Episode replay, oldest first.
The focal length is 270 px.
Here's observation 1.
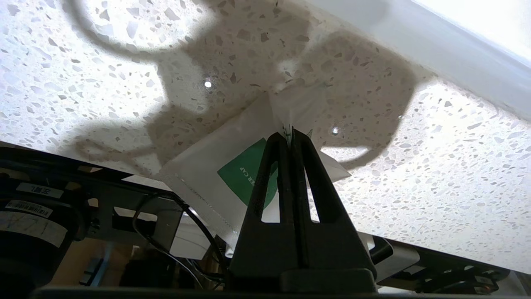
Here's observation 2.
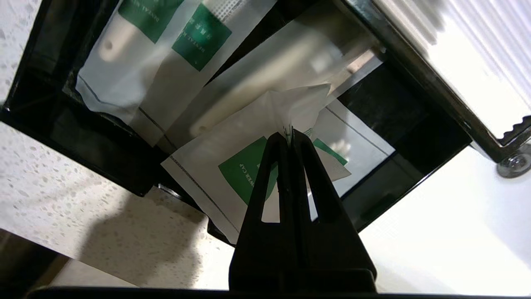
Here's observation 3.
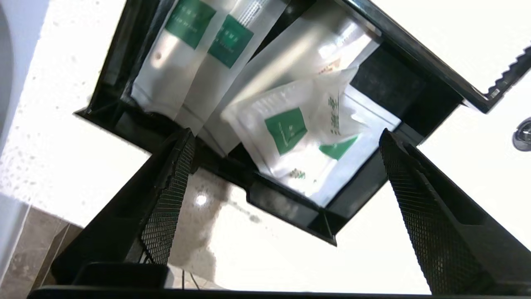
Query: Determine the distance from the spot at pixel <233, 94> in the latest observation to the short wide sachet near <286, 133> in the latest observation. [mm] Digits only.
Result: 47
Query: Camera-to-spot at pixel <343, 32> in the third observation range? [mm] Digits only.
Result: 171
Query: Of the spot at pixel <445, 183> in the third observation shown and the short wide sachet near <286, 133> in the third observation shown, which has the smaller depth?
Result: spot at pixel <445, 183> in the third observation shown
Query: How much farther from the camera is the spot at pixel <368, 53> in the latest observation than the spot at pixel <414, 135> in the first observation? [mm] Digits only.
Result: 43
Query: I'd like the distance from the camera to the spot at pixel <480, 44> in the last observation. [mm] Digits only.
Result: 152
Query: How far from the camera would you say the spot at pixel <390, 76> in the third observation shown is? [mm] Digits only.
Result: 197
